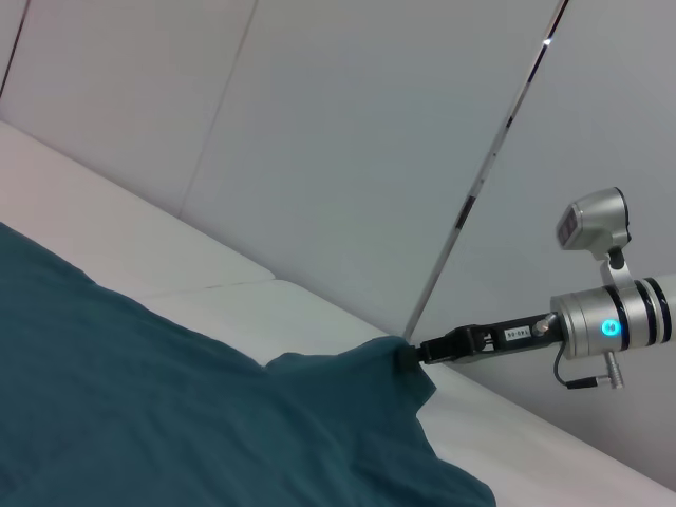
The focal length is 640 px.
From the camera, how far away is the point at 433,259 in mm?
819

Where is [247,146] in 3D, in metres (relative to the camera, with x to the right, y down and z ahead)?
(-0.117, -0.157, 0.906)

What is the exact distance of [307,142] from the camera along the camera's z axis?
87.4 cm

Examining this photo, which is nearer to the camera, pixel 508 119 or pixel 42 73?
pixel 508 119

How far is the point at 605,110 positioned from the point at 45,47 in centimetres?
82.5

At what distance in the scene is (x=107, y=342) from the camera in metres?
0.481

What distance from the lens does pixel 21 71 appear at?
40.87 inches

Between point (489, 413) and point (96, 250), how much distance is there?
45.0 cm

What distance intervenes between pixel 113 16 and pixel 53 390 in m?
0.743

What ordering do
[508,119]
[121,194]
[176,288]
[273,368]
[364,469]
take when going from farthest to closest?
[121,194], [508,119], [176,288], [273,368], [364,469]

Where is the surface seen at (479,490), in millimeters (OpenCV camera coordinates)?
(106, 168, 467)

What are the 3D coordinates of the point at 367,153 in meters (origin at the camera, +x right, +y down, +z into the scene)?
(0.047, -0.137, 0.845)

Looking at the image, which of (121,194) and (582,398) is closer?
(582,398)

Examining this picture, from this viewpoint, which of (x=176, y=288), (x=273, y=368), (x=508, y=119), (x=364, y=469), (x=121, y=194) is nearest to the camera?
(x=364, y=469)

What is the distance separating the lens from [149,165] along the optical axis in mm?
965

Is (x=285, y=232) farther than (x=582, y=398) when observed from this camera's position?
Yes

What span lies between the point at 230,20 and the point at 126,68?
18.4 cm

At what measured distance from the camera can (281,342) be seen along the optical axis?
0.645m

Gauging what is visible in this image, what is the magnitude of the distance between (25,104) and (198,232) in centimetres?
38.7

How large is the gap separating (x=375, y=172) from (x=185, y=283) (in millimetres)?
297

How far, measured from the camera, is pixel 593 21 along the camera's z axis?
744 millimetres

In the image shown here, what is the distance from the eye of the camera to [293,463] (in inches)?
16.85

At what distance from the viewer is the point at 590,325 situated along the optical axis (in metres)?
0.529
